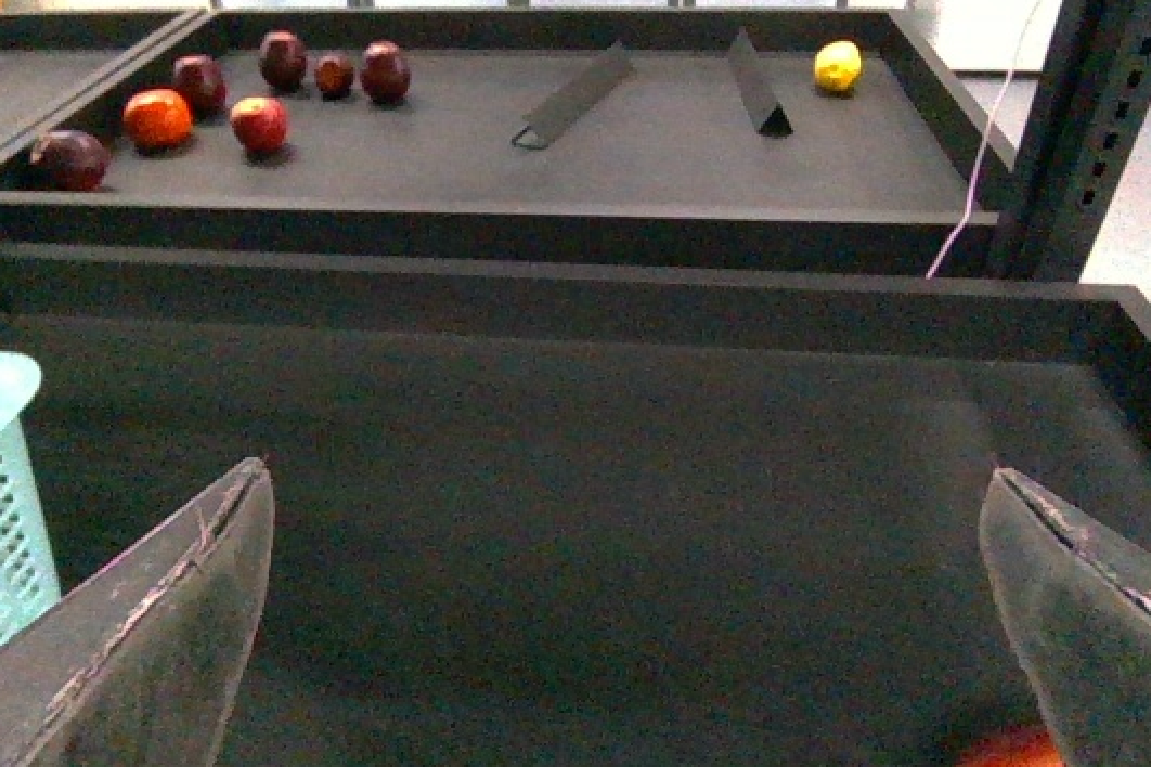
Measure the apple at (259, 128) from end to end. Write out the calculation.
Physical size ≈ 7.1 cm
Opposite edges: (259, 98), (259, 154)
Apparent size = 154 - 98 = 56 px
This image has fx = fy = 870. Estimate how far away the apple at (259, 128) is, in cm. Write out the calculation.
Depth = focal length × physical size / apparent size = 870 × 7.1 / 56 = 110.3 cm
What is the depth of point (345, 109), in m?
1.19
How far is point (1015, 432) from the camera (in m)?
0.68
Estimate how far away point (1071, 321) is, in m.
0.71
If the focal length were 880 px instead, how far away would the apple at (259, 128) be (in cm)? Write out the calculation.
Depth = focal length × physical size / apparent size = 880 × 7.1 / 56 = 111.6 cm
